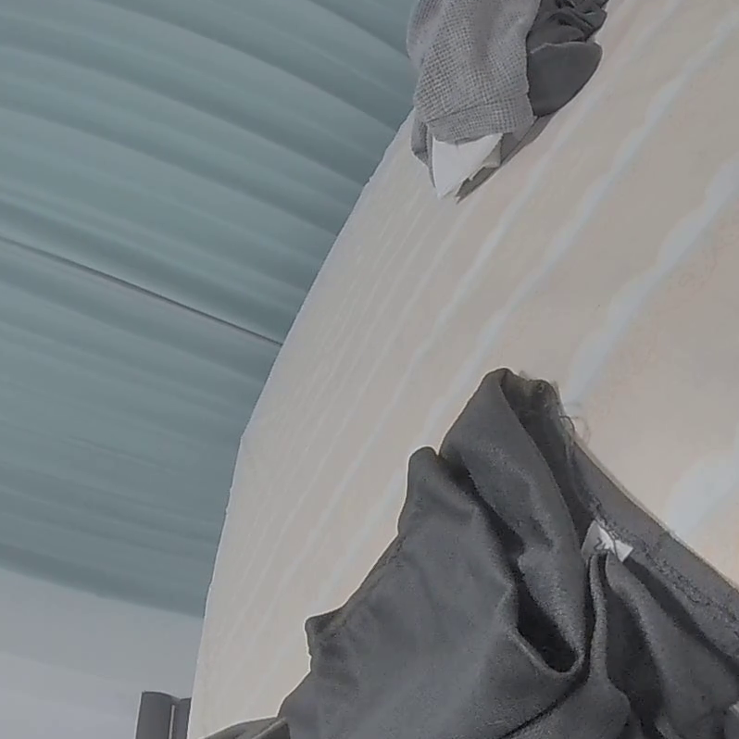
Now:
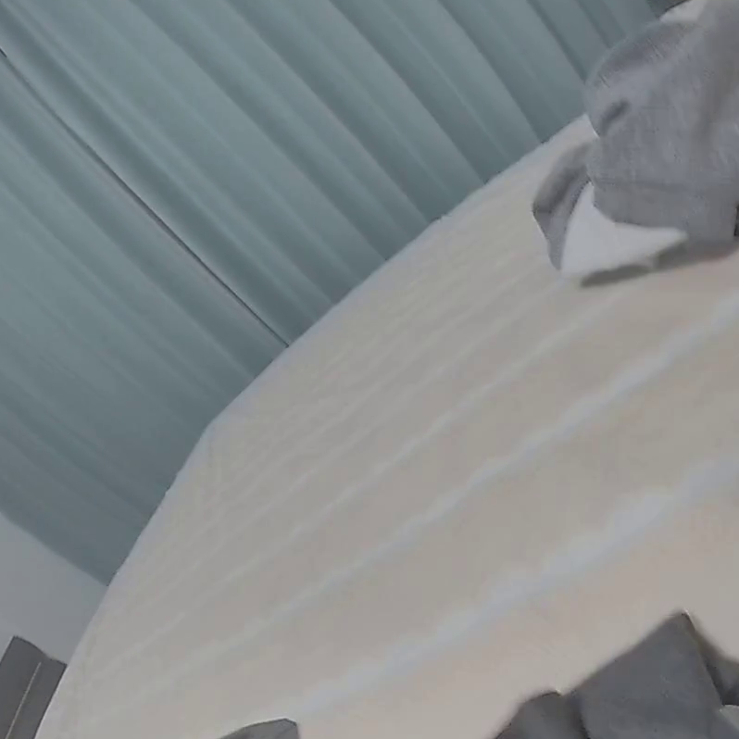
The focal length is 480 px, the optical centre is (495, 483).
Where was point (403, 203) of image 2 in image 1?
[334, 180]
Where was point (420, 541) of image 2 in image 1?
[390, 419]
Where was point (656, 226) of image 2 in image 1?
[480, 136]
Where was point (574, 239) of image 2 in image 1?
[436, 168]
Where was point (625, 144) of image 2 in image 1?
[431, 89]
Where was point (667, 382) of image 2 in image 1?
[504, 244]
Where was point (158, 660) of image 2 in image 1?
[257, 613]
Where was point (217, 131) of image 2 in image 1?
[146, 186]
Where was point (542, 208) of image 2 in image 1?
[420, 150]
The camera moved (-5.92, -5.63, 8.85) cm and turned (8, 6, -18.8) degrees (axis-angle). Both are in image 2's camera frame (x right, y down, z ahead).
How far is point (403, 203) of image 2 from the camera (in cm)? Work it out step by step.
In image 1: (334, 180)
Lens distortion: too large to triangulate
Depth by eye ≈ 124.2 cm
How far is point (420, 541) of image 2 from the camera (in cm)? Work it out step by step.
In image 1: (390, 419)
Lens distortion: small
With the camera's turn undone = (390, 419) rotated by (-8, -6, 18.8) degrees = (355, 445)
Parallax in y = 445 − 541 = -96 px
Pixels from centre = 445 − 483 = -38 px
Depth = (focal length × move down − pixels from centre × move ahead) / parallax = (480 × (-5.63) − (-38) × 8.85) / (-96) = (-2702.4 − (-336.3)) / (-96) = -2366.1 / (-96) = 24.6 cm
